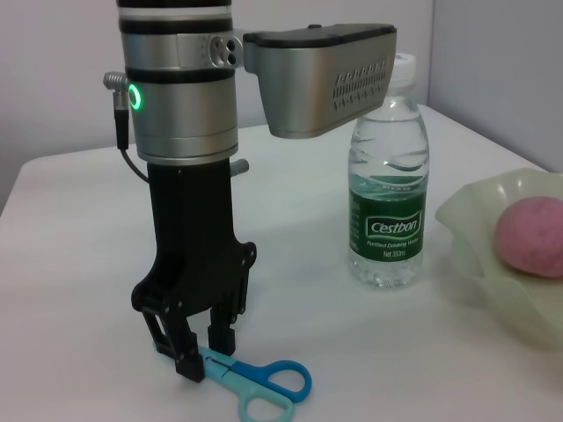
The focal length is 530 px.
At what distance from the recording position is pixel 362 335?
0.38m

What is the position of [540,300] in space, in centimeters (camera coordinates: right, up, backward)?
(18.7, -6.5, -39.8)

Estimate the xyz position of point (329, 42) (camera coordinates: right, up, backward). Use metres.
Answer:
(0.020, 0.082, -0.259)

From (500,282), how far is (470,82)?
492 mm

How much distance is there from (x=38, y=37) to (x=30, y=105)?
9.2cm

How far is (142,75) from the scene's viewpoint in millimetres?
265

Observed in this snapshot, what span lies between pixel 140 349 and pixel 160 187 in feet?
0.49

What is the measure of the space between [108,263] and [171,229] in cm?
21.7

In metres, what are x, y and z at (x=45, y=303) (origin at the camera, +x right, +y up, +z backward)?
(-0.196, -0.074, -0.436)

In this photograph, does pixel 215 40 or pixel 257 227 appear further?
pixel 257 227

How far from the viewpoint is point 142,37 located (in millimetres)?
257

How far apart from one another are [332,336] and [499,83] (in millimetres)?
461

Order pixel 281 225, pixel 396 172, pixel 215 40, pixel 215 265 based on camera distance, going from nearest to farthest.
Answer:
pixel 215 40
pixel 215 265
pixel 396 172
pixel 281 225

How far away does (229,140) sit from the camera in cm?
29.0

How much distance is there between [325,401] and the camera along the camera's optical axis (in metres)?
0.33

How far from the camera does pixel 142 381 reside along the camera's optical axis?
0.35 meters

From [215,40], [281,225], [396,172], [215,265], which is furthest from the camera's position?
[281,225]

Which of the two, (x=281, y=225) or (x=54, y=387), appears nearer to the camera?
(x=54, y=387)

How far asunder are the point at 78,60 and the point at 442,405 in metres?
0.63

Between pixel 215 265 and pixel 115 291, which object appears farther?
pixel 115 291

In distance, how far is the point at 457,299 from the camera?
0.41 metres

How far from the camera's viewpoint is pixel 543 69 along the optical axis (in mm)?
598

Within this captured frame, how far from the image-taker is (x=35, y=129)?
2.428 feet
